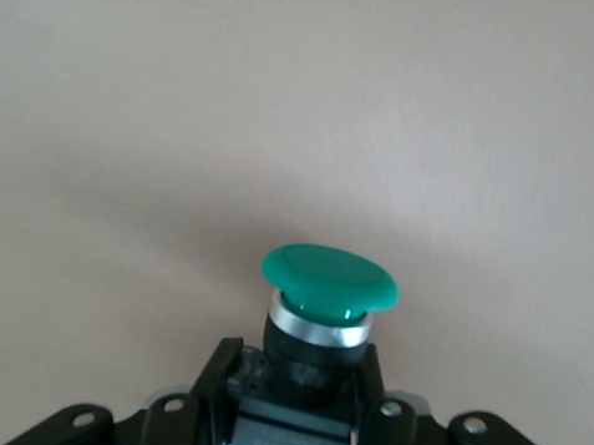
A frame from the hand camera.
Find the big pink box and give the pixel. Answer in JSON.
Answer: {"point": null}
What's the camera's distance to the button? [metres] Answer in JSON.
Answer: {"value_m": 0.140}
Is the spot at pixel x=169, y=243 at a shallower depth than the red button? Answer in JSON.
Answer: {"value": null}
